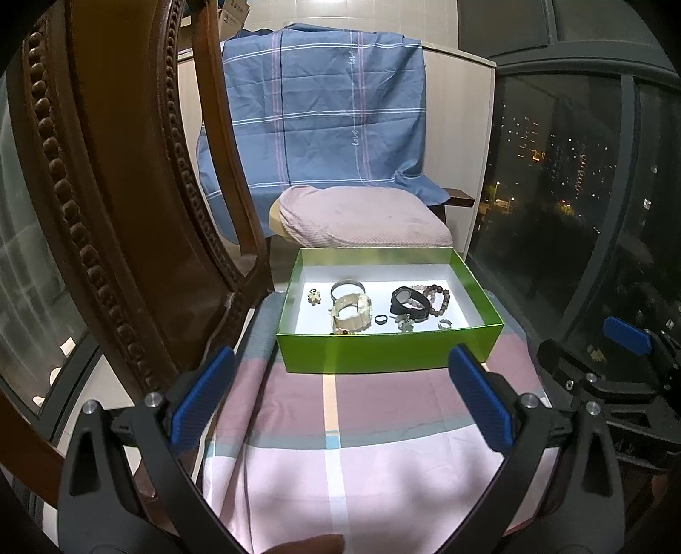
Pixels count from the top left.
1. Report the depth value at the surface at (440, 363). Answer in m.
0.304 meters.
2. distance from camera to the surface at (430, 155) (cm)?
104.1 centimeters.
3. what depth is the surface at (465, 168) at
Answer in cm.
107.1 centimeters.
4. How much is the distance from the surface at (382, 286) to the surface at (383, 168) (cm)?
72.1 centimeters.
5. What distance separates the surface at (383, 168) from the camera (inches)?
40.1 inches.
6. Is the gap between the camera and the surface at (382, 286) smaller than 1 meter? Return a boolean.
True
